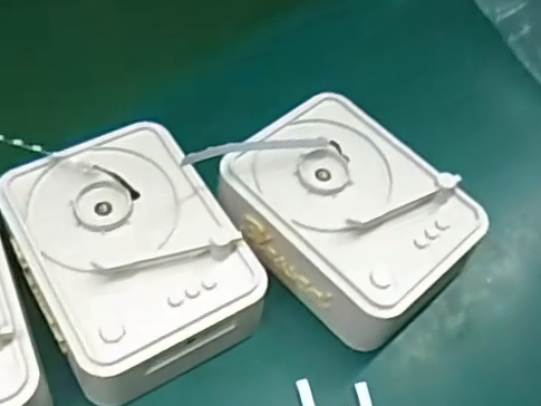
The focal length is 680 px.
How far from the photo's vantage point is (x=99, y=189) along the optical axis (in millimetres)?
347

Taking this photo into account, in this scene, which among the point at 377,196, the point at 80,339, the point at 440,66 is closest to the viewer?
the point at 80,339

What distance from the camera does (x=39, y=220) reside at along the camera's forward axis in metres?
0.332

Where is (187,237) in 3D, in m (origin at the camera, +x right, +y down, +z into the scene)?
(-0.041, 0.017, 0.335)

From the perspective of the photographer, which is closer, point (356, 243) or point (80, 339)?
point (80, 339)

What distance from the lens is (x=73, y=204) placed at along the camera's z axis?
13.40 inches

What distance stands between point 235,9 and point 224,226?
31.1 cm

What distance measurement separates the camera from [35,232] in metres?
0.328

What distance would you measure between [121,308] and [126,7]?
0.365 metres

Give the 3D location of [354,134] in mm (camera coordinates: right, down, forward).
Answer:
(47, -39, 384)

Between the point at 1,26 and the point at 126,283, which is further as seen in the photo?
the point at 1,26

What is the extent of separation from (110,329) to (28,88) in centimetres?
32.9

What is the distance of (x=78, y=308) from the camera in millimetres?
308

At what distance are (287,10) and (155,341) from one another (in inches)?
14.45

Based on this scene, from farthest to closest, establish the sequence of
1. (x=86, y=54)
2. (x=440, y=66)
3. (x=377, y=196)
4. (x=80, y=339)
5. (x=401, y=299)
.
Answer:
(x=86, y=54)
(x=440, y=66)
(x=377, y=196)
(x=401, y=299)
(x=80, y=339)

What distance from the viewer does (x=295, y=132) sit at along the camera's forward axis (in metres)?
0.377

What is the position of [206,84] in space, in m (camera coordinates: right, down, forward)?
(-0.056, -0.104, 0.594)

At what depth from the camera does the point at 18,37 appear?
55.9cm

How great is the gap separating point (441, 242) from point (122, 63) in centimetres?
35.6

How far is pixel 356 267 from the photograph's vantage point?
0.338 meters

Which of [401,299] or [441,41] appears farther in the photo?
[441,41]

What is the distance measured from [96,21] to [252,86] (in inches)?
5.77

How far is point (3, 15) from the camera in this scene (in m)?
0.551
